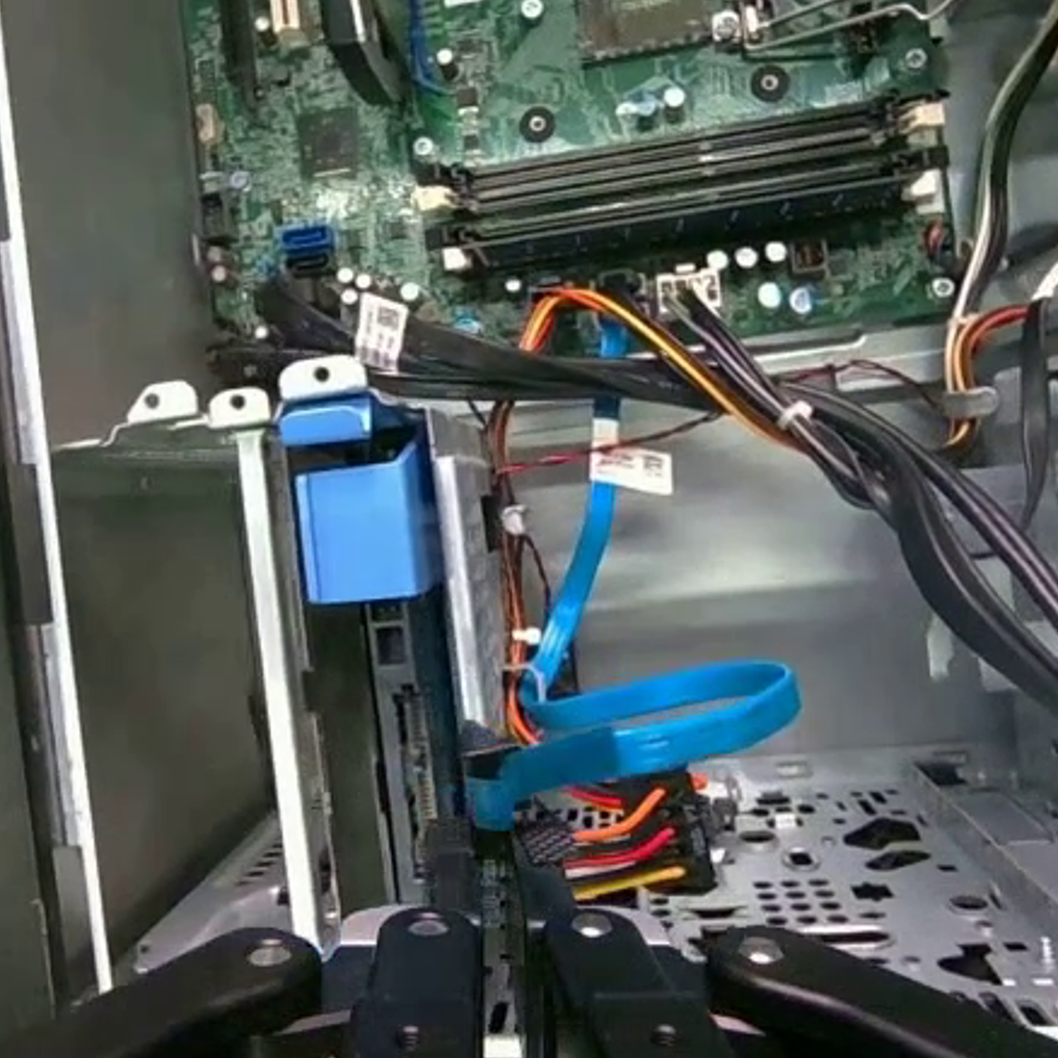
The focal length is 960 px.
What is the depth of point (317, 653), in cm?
19.6
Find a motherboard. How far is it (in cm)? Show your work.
Position in the image: (472, 107)
Edge pixels: (196, 121), (940, 121)
Span in the image = 940 - 196 = 744 px
Real span ≈ 24.2 cm
Distance = focal length × real span / span in the image = 960 × 24.2 / 744 = 31.2 cm
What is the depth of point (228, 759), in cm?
30.6
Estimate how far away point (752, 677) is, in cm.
19.8
